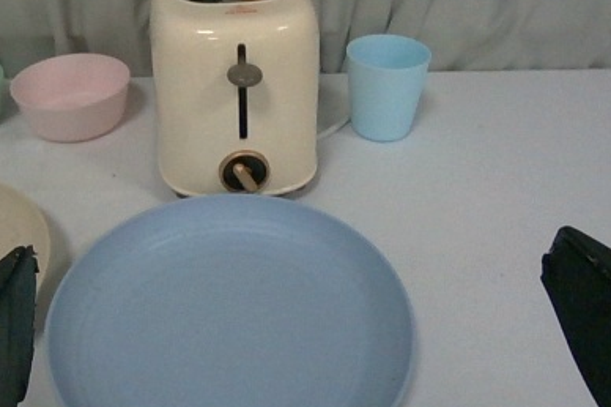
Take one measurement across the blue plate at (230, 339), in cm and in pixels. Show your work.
Actual size: about 22.3 cm
Edges: (48, 338), (413, 338)
Apparent size = 413 - 48 = 365 px
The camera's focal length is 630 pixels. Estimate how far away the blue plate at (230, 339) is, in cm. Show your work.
Distance = focal length * actual size / apparent size = 630 * 22.3 / 365 = 38.5 cm
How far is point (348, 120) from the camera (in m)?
0.638
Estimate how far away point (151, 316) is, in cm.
42.2
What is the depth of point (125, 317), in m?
0.421
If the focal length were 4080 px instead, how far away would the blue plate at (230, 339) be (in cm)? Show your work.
Distance = focal length * actual size / apparent size = 4080 * 22.3 / 365 = 249.3 cm
